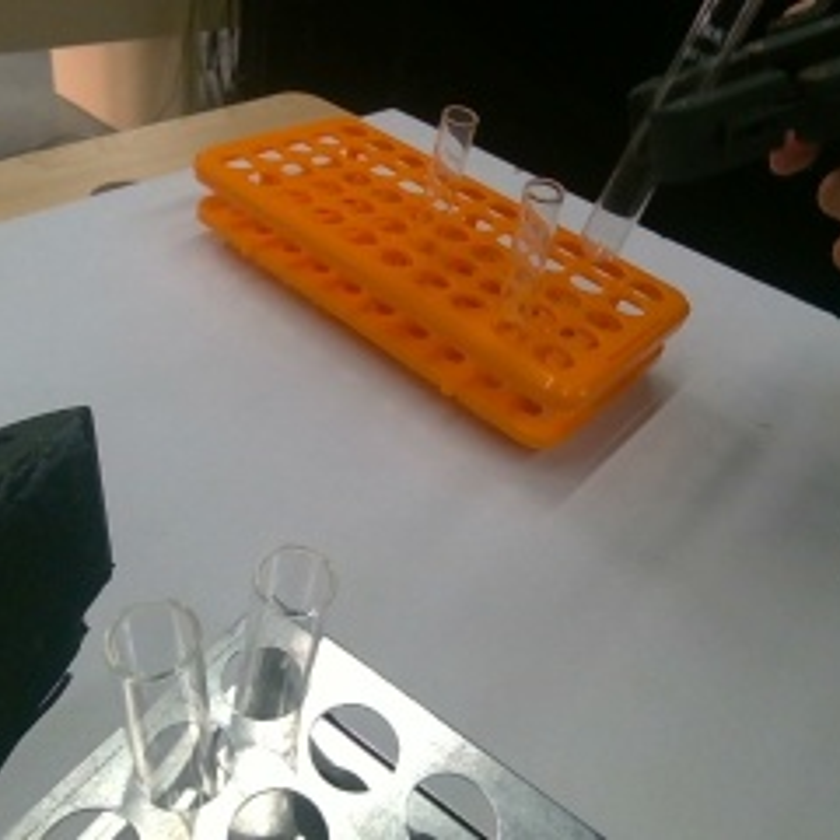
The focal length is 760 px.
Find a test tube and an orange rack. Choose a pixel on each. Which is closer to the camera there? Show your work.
Test tube: pixel (278, 631), depth ≈ 13.8 cm
Orange rack: pixel (320, 204), depth ≈ 38.1 cm
Comparison: 13.8 < 38.1
Closer to the camera: test tube
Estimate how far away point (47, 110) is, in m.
2.063
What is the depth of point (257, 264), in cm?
41.7
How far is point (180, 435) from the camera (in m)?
0.313
